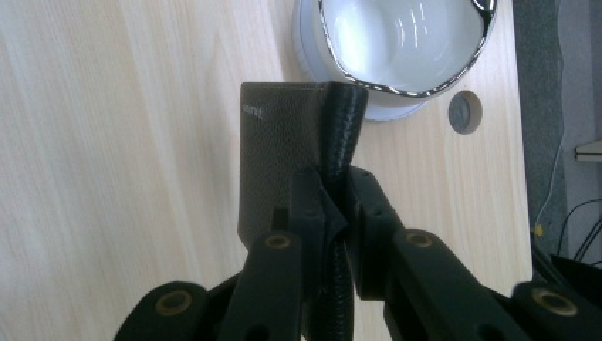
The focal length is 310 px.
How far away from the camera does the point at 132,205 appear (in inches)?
10.24

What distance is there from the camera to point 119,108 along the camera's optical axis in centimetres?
24.8

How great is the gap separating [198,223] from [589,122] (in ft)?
6.53

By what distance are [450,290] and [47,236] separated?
11.72 inches

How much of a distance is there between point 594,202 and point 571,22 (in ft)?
3.02

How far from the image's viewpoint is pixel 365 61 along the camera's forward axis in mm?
297

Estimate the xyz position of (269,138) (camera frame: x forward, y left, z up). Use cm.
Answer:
(16.2, 1.6, 1.7)

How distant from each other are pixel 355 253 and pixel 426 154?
0.961ft

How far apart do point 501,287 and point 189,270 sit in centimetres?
39.9

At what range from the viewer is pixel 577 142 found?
1.52 m

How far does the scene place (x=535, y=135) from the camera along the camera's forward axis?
142.6 centimetres

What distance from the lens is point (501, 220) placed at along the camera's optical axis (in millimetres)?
394

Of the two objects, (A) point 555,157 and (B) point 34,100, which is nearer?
(B) point 34,100

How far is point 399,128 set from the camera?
0.33 metres

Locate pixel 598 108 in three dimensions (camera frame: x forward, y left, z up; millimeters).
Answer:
(1526, -1480, 306)

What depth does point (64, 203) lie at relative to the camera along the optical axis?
24.5cm

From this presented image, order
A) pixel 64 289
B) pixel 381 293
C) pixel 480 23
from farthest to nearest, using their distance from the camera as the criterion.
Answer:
pixel 64 289 > pixel 480 23 > pixel 381 293

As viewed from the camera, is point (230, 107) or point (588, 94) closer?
point (230, 107)

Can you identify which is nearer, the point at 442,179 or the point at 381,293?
the point at 381,293

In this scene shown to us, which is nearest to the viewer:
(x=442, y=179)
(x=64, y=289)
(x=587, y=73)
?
(x=64, y=289)

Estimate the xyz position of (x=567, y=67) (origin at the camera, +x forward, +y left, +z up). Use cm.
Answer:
(143.6, -124.9, 48.1)

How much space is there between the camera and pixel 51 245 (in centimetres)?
24.6

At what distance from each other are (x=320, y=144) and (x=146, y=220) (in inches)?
8.72
